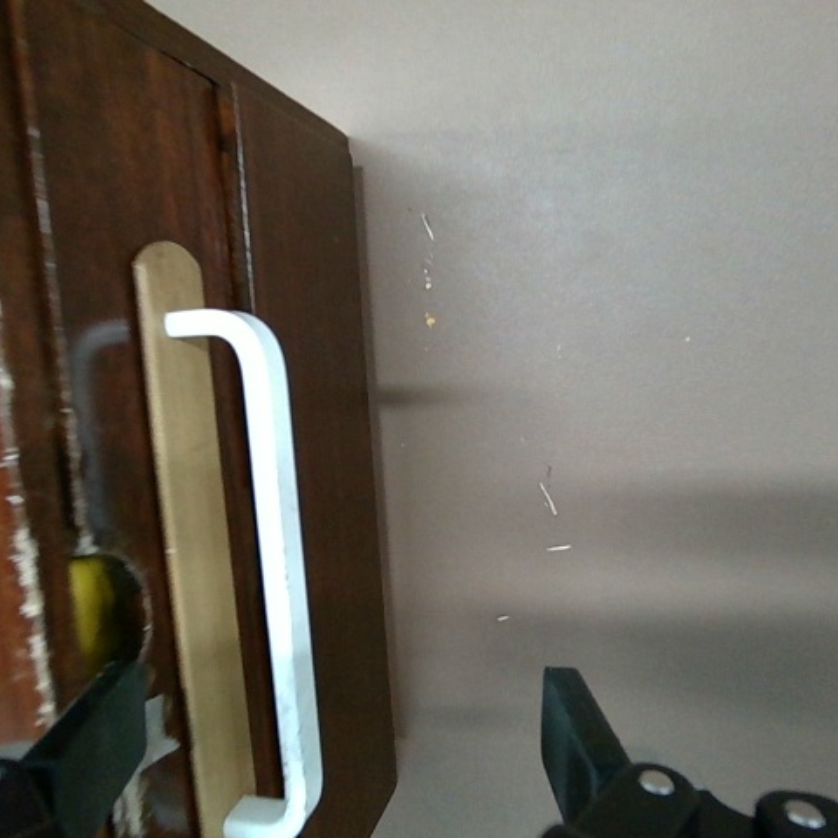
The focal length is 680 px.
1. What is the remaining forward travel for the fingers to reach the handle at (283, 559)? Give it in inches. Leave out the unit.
1.2
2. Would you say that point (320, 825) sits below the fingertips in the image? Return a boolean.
True
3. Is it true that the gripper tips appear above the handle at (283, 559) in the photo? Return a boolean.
False
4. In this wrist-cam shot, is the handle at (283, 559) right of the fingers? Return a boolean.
False
